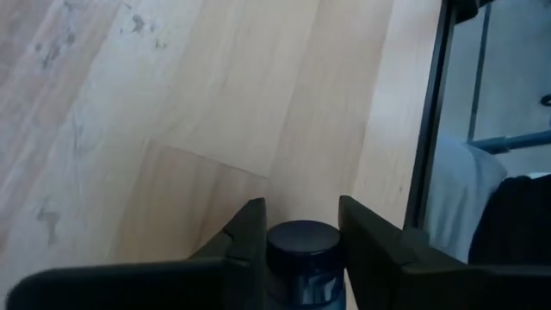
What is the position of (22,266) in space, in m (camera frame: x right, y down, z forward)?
(-0.076, 0.033, 0.083)

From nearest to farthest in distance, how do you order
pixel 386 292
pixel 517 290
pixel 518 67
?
pixel 517 290 → pixel 386 292 → pixel 518 67

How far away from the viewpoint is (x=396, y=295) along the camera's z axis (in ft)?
0.203

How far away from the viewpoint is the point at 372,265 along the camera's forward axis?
7.3cm

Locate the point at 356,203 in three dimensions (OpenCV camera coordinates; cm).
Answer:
(2.8, 1.6, 9.8)

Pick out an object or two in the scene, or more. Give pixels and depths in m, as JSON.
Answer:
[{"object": "tube", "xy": [300, 257], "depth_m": 0.082}]

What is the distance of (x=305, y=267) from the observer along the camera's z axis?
82 millimetres

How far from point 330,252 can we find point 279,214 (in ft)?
0.133

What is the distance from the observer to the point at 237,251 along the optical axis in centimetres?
6.5

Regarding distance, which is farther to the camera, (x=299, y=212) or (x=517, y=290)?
(x=299, y=212)

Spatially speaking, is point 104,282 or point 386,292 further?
point 386,292

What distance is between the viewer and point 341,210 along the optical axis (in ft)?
0.322

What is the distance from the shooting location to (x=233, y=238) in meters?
0.071

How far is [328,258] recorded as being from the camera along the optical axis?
8.5 centimetres

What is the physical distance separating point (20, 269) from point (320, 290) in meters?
0.090

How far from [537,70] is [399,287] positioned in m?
2.302

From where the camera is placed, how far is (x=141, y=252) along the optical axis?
0.097 m
